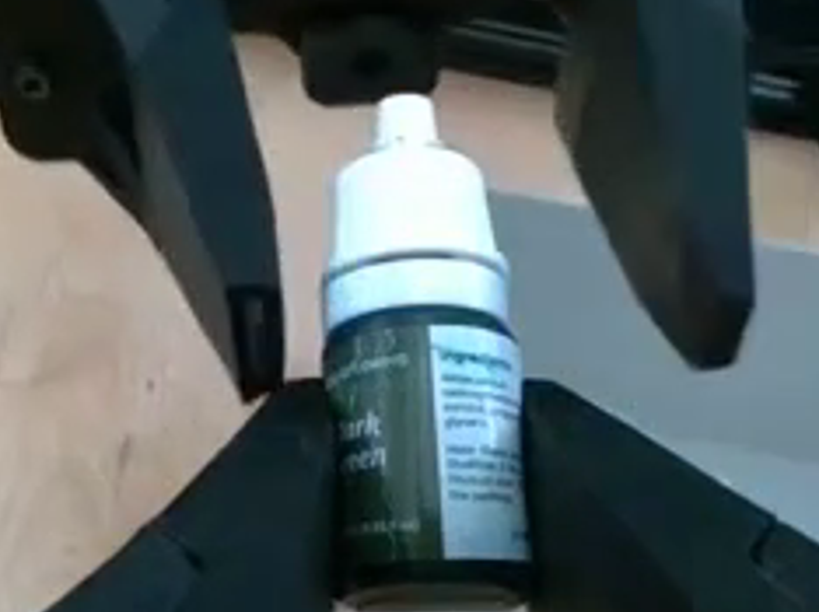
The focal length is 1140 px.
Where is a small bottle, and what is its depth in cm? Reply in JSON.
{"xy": [428, 438], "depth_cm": 9.6}
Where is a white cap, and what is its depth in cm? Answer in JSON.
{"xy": [404, 229], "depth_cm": 10.6}
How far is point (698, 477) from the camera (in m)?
0.082
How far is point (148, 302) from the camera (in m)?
0.386
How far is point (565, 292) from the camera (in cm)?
34.3
